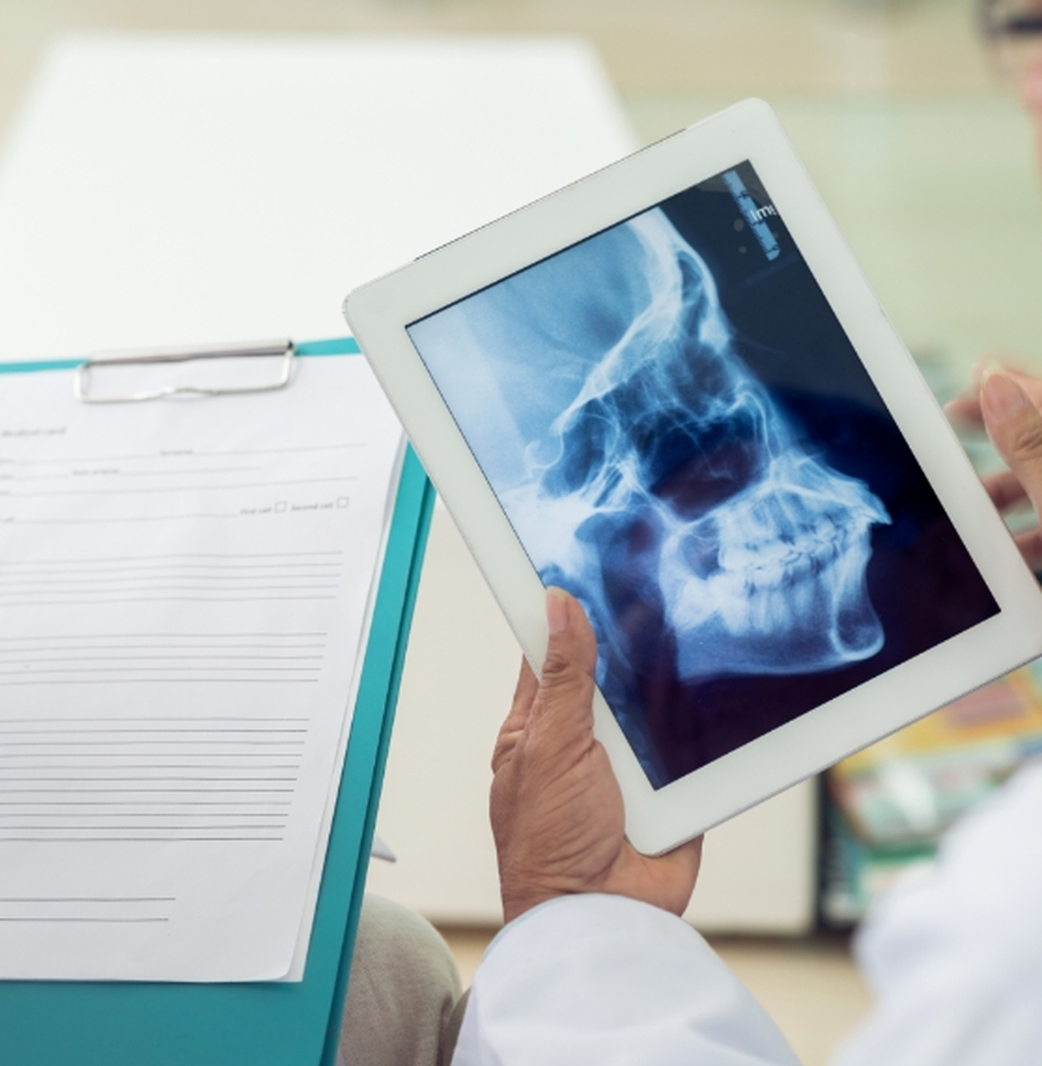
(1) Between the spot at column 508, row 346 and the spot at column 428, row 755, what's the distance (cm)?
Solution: 19.6 cm.
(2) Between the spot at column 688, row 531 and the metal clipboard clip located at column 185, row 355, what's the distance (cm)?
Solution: 27.2 cm.
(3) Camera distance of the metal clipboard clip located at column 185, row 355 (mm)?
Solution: 803 mm.
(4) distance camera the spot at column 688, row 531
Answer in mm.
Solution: 706 mm.
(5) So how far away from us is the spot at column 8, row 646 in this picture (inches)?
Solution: 28.6 in.
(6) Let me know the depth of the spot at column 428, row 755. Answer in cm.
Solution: 75.6 cm.
